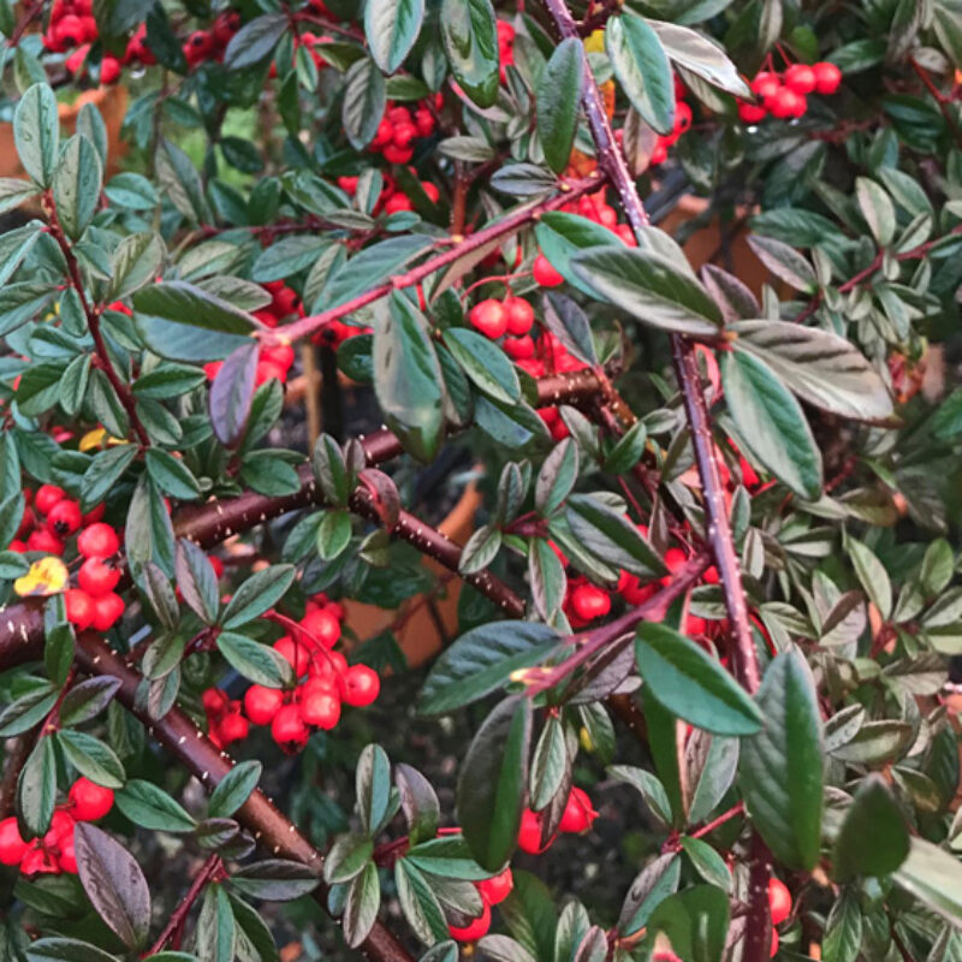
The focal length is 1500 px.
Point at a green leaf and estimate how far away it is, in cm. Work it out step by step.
Location: (787, 762)
Opposite edges: (787, 652), (787, 863)
Apparent size = 863 - 652 = 211 px
True size: about 4.3 cm
Distance = focal length * true size / apparent size = 1500 * 4.3 / 211 = 30.6 cm
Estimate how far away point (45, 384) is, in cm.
43.7
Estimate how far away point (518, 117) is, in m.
0.51
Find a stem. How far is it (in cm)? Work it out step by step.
Location: (433, 263)
Opposite edges: (267, 343), (597, 179)
Apparent size = sqrt((597 - 267)^2 + (343 - 179)^2) = 369 px
True size: about 8.5 cm
Distance = focal length * true size / apparent size = 1500 * 8.5 / 369 = 34.6 cm
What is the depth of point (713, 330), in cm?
32.8
